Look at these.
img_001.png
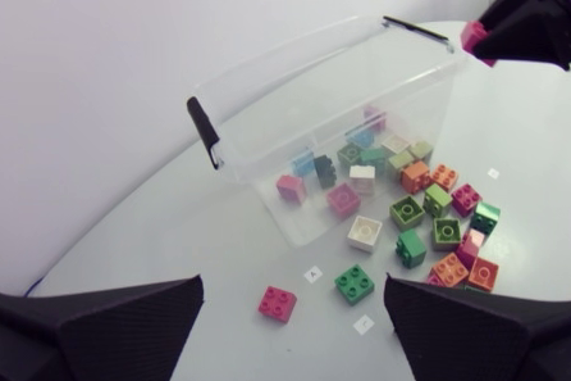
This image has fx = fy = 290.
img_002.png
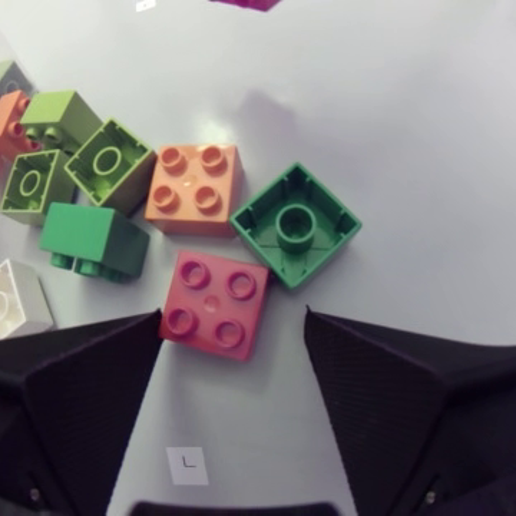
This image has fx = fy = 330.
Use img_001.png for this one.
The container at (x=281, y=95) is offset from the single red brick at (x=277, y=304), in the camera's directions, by 0.001m right, 0.255m up and 0.065m forward.
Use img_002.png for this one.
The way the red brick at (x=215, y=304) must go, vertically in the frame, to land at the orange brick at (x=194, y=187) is up.
